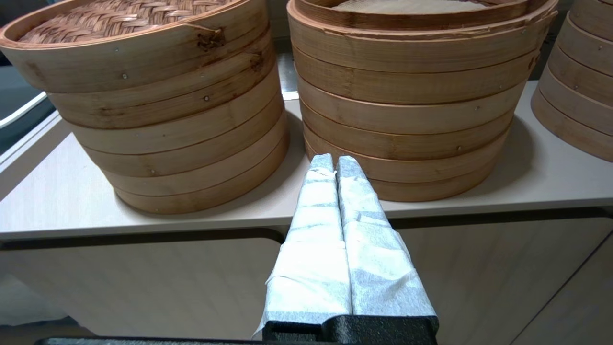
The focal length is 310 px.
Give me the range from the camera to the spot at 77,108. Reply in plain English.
The range from the camera to the spot at 77,108 is 28.2 cm.
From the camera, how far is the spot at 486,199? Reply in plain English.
The range from the camera to the spot at 486,199 is 34.4 cm.
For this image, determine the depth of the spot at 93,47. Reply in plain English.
Along the camera's viewing axis, the spot at 93,47 is 23.6 cm out.
